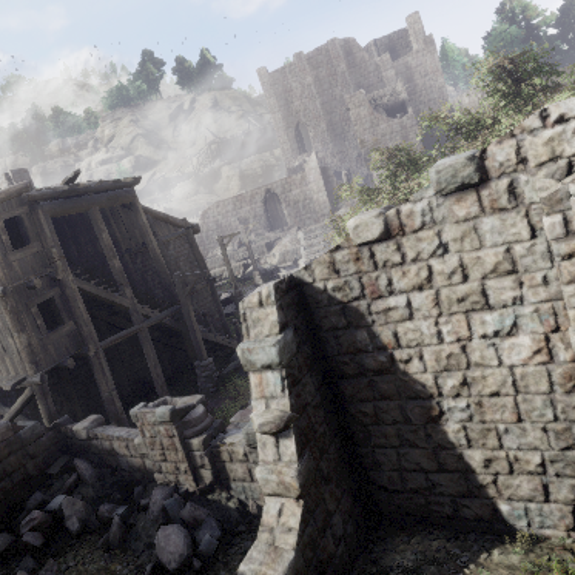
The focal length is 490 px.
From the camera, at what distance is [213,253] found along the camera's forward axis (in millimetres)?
48119

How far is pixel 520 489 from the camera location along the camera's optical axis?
8652 mm

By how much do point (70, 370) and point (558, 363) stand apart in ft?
51.4

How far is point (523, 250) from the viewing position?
297 inches

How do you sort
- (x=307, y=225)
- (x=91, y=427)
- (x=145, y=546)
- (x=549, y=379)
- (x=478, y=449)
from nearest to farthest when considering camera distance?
1. (x=549, y=379)
2. (x=478, y=449)
3. (x=145, y=546)
4. (x=91, y=427)
5. (x=307, y=225)

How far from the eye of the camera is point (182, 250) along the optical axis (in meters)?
24.4

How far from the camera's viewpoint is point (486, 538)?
8.99 metres

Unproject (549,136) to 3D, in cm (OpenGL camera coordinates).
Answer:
(340, 200, -700)

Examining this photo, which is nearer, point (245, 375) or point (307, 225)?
point (245, 375)

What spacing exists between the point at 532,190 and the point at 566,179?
47 centimetres

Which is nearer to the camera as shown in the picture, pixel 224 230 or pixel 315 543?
pixel 315 543

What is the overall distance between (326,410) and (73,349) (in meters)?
10.1

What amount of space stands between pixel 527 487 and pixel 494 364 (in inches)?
85.7

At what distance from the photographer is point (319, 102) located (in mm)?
63116

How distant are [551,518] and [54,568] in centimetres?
923

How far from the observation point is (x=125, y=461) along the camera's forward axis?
1323cm

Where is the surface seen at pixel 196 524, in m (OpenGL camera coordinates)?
(-2.05, -5.24, -10.78)

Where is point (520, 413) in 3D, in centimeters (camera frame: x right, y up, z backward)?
(357, -197, -827)

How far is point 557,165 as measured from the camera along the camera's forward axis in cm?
707

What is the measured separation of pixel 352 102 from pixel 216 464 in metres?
49.0

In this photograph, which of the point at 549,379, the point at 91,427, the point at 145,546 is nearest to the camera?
the point at 549,379

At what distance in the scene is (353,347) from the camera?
9130 mm

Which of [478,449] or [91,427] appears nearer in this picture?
[478,449]
